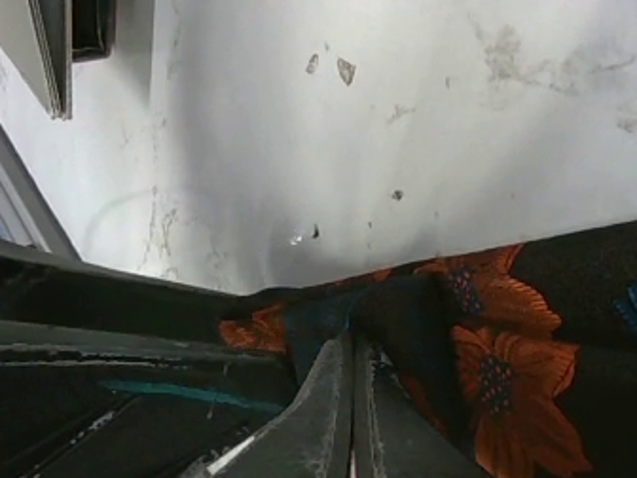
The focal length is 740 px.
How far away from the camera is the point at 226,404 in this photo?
16.3cm

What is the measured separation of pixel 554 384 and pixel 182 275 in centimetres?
16.1

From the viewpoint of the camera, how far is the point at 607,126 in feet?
0.343

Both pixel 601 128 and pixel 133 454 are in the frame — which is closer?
pixel 601 128

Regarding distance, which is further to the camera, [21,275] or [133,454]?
[21,275]

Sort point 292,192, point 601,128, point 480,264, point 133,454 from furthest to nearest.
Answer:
point 292,192 → point 133,454 → point 480,264 → point 601,128

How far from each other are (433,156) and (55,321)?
0.351ft

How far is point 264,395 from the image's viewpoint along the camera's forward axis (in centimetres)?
16.6

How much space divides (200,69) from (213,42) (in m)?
0.012

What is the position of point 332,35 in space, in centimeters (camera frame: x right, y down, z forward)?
(0.3, -4.1, 15.2)

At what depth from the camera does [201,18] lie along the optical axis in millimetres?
194

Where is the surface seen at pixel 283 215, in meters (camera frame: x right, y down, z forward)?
(-0.008, -0.006, 0.186)

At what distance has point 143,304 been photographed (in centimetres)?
19.3

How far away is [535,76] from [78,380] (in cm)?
10.5

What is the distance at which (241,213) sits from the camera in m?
0.204

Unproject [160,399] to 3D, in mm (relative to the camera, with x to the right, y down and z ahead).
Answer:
(-33, 34, 158)

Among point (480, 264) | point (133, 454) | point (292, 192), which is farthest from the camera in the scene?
point (292, 192)

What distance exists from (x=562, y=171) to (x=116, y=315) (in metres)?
0.123

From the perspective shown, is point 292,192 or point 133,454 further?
point 292,192

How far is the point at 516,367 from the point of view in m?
0.118

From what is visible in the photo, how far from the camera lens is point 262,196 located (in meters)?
0.192

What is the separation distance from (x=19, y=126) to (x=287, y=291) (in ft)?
0.779

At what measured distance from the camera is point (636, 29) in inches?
3.83
